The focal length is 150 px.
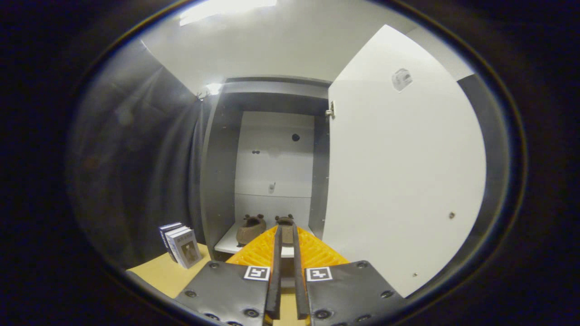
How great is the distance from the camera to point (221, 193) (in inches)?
17.28

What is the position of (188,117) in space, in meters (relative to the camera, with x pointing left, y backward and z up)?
(0.819, -0.881, 0.464)

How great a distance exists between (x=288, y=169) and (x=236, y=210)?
0.326 metres

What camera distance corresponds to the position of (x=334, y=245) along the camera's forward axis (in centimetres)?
33.7

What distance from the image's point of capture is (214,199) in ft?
1.231

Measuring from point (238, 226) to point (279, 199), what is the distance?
23.2 cm

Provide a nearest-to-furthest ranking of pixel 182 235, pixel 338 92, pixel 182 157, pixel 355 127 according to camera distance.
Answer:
pixel 355 127 < pixel 338 92 < pixel 182 235 < pixel 182 157

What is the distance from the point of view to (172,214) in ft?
2.228

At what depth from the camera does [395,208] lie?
0.168m

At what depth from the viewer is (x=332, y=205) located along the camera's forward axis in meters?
0.381

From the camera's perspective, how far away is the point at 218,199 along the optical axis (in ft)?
1.361

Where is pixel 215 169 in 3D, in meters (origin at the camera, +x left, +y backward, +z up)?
(0.221, -0.381, -0.001)

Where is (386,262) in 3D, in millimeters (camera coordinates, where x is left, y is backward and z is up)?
(-143, -149, -167)

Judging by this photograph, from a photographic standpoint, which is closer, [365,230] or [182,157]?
[365,230]

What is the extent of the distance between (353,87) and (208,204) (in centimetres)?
48.3

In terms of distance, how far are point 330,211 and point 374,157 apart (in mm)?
233

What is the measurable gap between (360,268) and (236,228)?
1.905 feet

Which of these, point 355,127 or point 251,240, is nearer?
point 355,127

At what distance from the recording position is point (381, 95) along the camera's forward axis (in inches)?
7.40

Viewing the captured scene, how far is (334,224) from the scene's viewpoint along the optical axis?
35.9 centimetres

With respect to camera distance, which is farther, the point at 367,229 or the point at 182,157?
the point at 182,157

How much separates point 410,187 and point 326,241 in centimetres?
32.8

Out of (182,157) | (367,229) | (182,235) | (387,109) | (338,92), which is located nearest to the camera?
(387,109)
